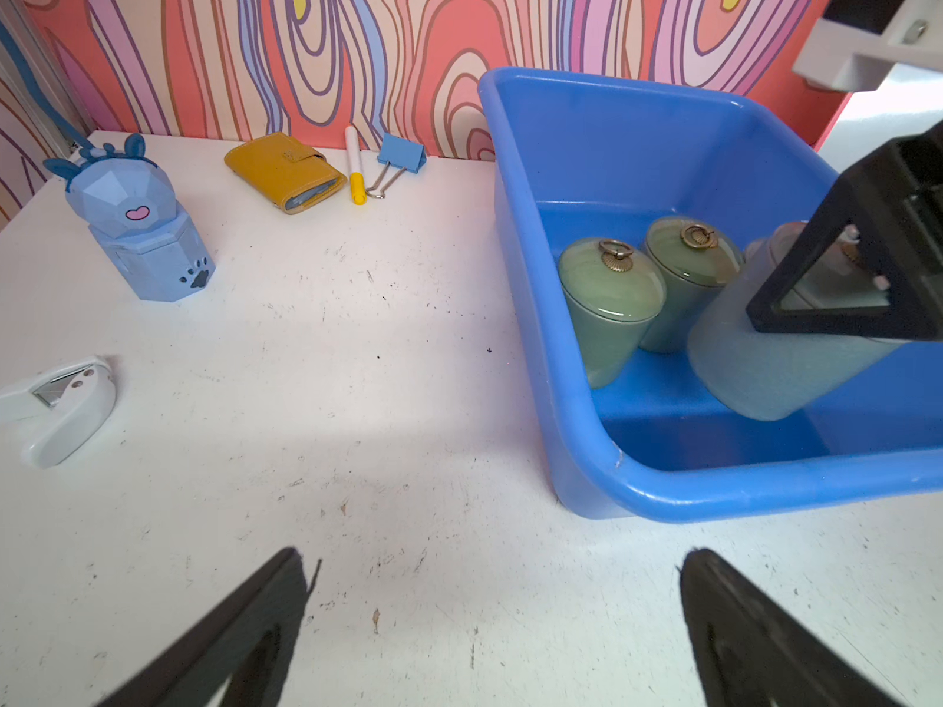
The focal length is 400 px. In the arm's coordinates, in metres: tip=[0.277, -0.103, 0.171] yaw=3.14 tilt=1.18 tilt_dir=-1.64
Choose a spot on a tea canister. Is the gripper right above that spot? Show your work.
Tea canister: at (769, 368)
Going straight down, the gripper lands at: (449, 647)
Error right in the image ≈ 0.168 m
Error up in the image ≈ 0.114 m
Image right, in the arm's axes = (cos(yaw), sin(yaw)) = (cos(3.14), sin(3.14)) = (-1.000, 0.002)
Image up, in the arm's axes = (-sin(yaw), cos(yaw)) = (-0.002, -1.000)
Move = error right × image right + error up × image up = 0.168 × (-1.000, 0.002) + 0.114 × (-0.002, -1.000) = (-0.168, -0.114) m
Target = tip + move = (0.277, -0.103) + (-0.168, -0.114) = (0.109, -0.217) m
Length of the move = √((-0.168)² + (-0.114)²) = 0.203 m
Lined up (within 0.02 m)? 0.203 ≥ 0.02, so no
